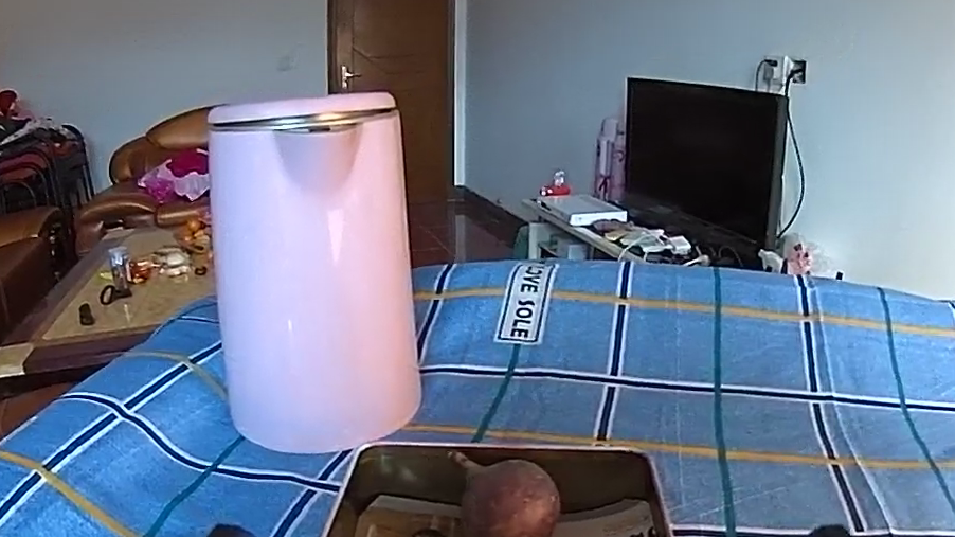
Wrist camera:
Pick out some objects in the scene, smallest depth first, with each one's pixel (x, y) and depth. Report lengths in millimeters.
1. black television: [713, 155], 1850 mm
2. brown leather sofa: [124, 203], 2813 mm
3. pink floral pillow: [184, 176], 3015 mm

